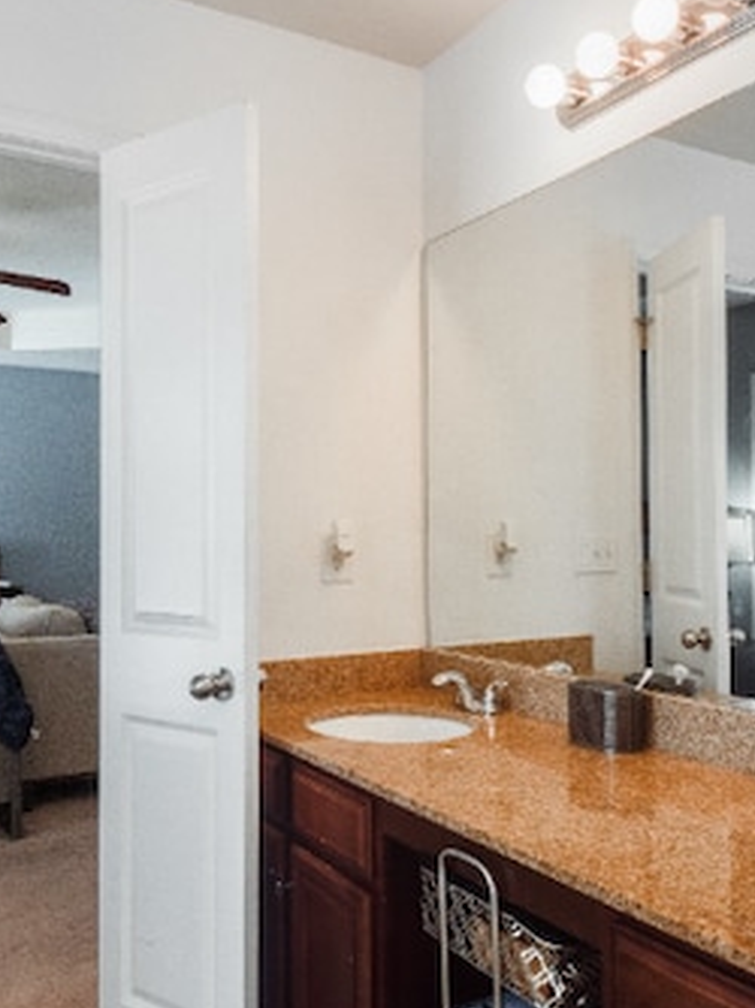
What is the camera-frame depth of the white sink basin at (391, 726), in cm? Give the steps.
Opposite edges: (307, 728), (473, 728)
Physical size across the line of sight: about 38.1 cm
Apparent size = 473 - 307 = 166 px
Focal length: about 1000 px
Depth = focal length * physical size / apparent size = 1000 * 38.1 / 166 = 229.5 cm
